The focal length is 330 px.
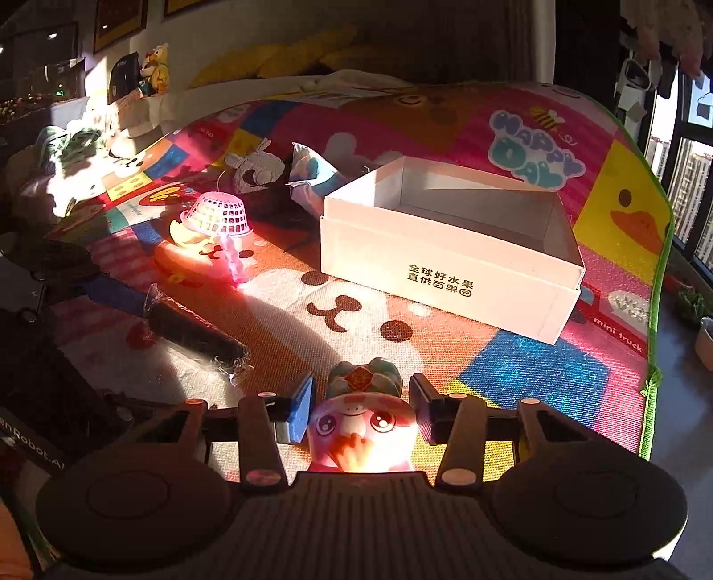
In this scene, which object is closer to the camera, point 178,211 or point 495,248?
point 495,248

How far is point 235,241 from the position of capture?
31.5 centimetres

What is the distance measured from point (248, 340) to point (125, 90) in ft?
6.770

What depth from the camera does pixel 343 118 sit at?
0.449 meters

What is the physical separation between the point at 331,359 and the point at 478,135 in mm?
365

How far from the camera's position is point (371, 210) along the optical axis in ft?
0.747

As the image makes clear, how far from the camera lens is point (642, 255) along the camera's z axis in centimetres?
31.2

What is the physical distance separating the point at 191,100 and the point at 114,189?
2.898ft

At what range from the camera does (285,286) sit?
0.259 m

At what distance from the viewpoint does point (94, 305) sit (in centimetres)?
21.6

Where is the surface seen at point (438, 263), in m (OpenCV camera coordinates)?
(0.054, -0.026, 0.225)

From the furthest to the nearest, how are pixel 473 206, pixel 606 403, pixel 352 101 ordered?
pixel 352 101 → pixel 473 206 → pixel 606 403

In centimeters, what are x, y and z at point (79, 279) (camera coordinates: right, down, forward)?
(-16.0, -1.2, 13.9)

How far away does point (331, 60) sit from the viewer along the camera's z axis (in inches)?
35.61

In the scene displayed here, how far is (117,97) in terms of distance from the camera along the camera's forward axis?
1.274 metres

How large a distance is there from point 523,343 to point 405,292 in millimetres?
97

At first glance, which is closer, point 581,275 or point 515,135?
point 581,275

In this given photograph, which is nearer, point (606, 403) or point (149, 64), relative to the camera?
point (606, 403)

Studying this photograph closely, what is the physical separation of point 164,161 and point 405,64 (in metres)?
0.785

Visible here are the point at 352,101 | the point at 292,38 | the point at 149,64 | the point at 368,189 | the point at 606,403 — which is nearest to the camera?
the point at 606,403

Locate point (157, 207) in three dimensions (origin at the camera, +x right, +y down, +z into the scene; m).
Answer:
(-0.282, -0.129, 0.387)

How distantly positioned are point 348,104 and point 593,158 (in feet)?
1.245

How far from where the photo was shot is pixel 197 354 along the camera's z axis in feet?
0.565
